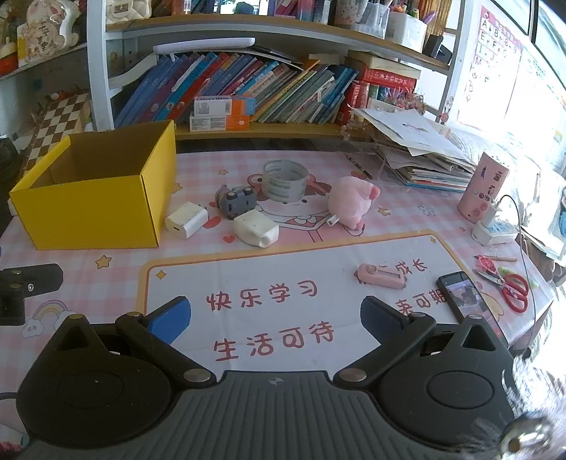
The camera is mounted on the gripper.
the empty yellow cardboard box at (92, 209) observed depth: 29 centimetres.
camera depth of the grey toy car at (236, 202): 40 centimetres.
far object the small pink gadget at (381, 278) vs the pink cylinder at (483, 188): The pink cylinder.
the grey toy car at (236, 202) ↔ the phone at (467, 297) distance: 39 centimetres.
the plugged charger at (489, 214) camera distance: 42 centimetres.
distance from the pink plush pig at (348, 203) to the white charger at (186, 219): 24 centimetres.
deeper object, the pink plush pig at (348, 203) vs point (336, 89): Point (336, 89).
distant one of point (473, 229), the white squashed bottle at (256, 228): Point (473, 229).
